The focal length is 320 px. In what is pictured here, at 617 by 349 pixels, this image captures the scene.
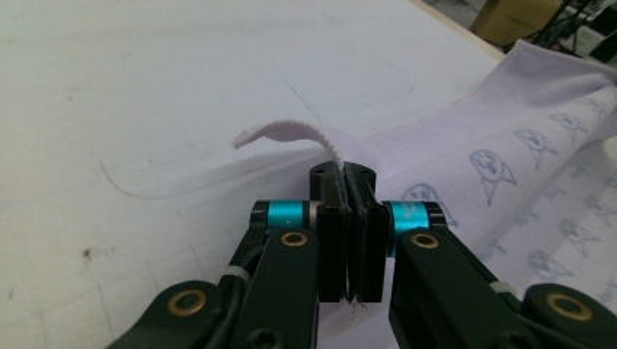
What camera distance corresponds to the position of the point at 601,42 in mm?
2465

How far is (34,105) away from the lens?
18.5 centimetres

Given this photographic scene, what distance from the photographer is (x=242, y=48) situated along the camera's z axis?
0.282 meters

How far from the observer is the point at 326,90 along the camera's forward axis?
0.891ft

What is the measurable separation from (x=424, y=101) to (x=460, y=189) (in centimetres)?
14.9

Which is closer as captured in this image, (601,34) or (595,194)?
(595,194)

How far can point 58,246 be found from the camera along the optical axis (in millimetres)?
138

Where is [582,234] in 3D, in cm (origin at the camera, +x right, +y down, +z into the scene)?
(20.4, 4.5, 23.3)

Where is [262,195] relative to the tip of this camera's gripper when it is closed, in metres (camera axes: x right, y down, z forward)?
(-0.036, 0.005, 0.070)

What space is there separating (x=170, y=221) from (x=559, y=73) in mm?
355

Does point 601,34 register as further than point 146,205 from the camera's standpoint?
Yes

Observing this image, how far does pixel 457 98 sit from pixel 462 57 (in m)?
0.114

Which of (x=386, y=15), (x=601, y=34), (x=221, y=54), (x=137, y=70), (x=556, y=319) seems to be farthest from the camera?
(x=601, y=34)

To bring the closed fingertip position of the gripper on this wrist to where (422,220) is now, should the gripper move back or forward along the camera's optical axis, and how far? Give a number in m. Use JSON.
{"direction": "back", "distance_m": 0.030}

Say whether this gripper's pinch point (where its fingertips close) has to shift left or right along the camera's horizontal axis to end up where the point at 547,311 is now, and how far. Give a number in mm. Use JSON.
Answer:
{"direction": "right", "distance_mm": 31}

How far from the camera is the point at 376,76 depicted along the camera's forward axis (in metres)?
0.310

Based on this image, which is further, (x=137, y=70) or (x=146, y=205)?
(x=137, y=70)

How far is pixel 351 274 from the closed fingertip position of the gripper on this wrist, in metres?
0.033

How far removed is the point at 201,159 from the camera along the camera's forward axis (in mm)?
190

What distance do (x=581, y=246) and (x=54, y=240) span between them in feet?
1.053

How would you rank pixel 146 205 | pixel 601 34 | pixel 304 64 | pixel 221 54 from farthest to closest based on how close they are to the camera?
pixel 601 34 → pixel 304 64 → pixel 221 54 → pixel 146 205

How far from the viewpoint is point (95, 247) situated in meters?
0.141

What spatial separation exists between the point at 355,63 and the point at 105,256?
0.269 meters

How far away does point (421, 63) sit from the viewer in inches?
14.03

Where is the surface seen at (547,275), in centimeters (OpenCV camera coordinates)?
(15.1, 6.4, 19.8)

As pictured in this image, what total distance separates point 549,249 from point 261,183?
0.200 meters

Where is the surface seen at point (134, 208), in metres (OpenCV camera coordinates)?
(-0.088, 0.017, 0.158)
